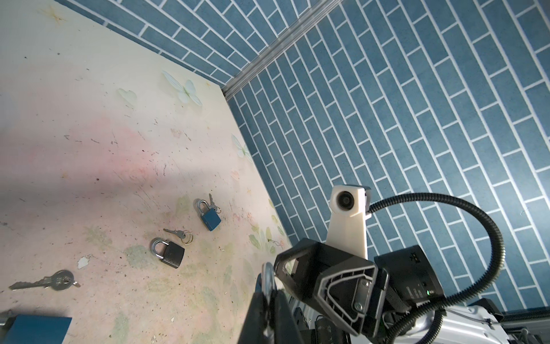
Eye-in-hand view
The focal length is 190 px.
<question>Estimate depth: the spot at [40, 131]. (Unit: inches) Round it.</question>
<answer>10</answer>
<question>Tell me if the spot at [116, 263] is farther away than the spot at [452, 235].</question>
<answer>No.</answer>
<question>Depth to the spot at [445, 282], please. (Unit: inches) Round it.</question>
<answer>24</answer>
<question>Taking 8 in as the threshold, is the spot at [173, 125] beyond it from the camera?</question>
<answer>Yes.</answer>
